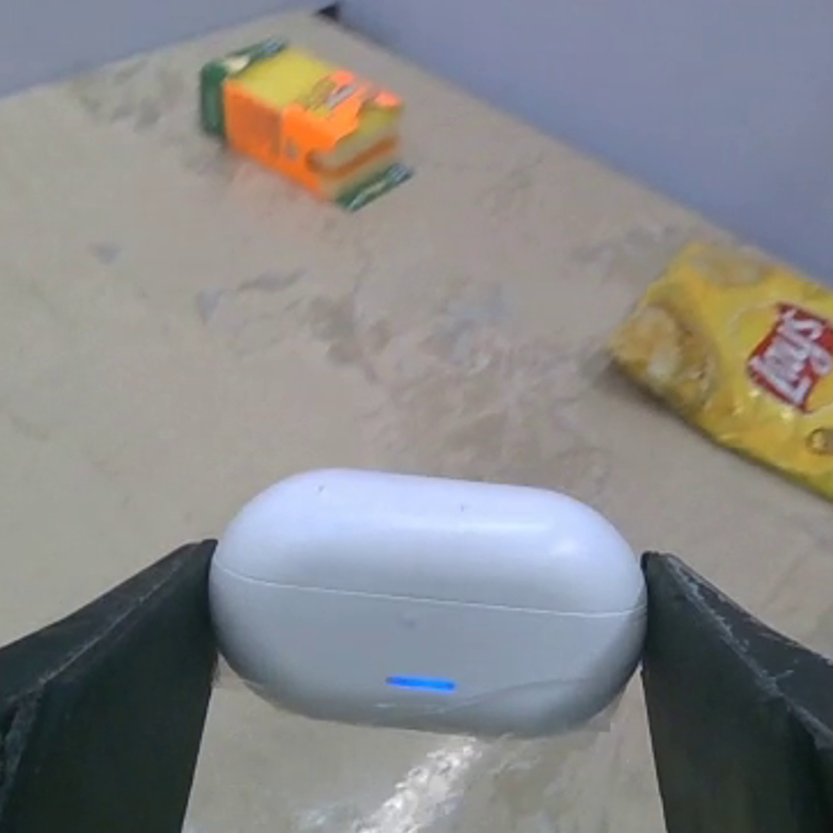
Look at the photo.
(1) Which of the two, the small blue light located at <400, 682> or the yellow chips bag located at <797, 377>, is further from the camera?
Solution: yellow chips bag
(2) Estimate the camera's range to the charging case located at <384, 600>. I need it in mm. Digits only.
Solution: 126
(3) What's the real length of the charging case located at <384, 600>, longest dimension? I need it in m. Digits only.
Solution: 0.063
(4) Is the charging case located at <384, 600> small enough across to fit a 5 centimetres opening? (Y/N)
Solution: Y.
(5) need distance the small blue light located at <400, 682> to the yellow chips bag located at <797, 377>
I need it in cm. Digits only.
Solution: 44.0
